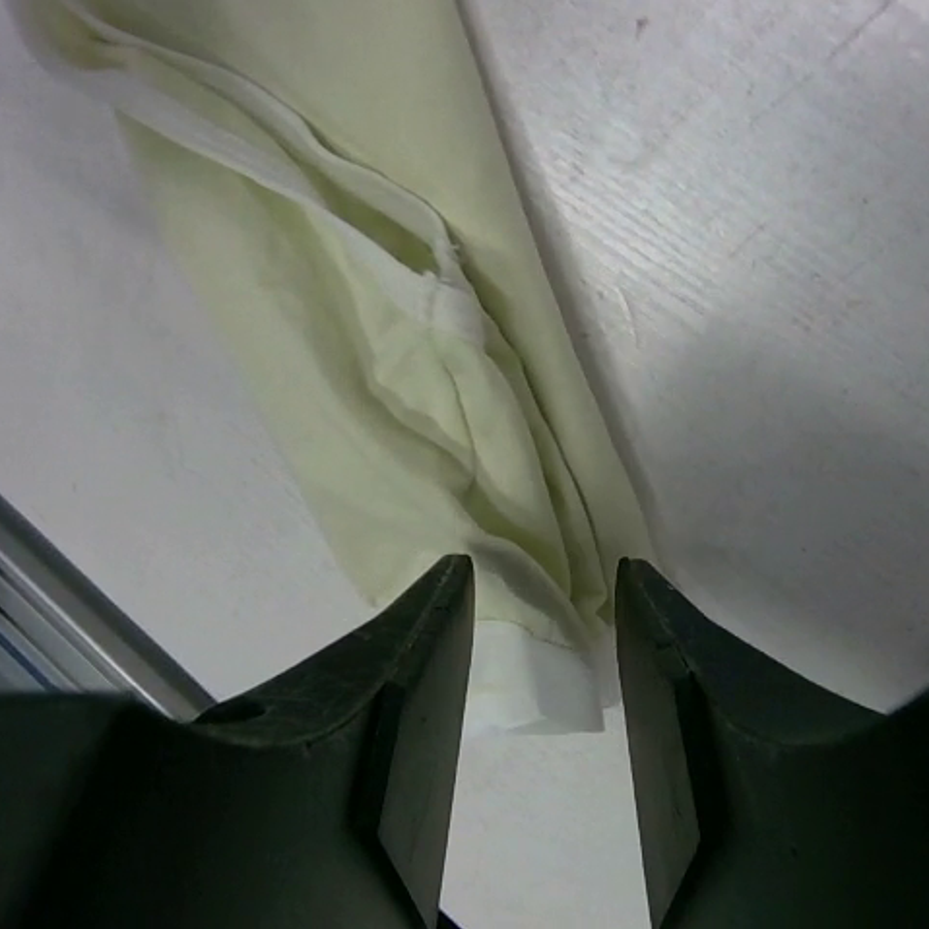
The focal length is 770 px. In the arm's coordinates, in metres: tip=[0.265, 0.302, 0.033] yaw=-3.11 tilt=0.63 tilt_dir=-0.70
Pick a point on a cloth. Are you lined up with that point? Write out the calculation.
Cloth: pixel (452, 427)
Going straight down, the gripper lands at: (559, 529)
Error right in the picture ≈ -0.023 m
Error up in the picture ≈ 0.019 m
Picture right, in the arm's axes = (cos(yaw), sin(yaw)) = (cos(-3.11), sin(-3.11)) = (-1.000, -0.032)
Picture up, in the arm's axes = (-sin(yaw), cos(yaw)) = (0.032, -1.000)
Move = error right × picture right + error up × picture up = -0.023 × (-1.000, -0.032) + 0.019 × (0.032, -1.000) = (0.024, -0.018) m
Target = tip + move = (0.265, 0.302) + (0.024, -0.018) = (0.289, 0.284) m
Length of the move = √(0.024² + (-0.018)²) = 0.030 m
Lined up (within 0.02 m)? 0.030 ≥ 0.02, so no
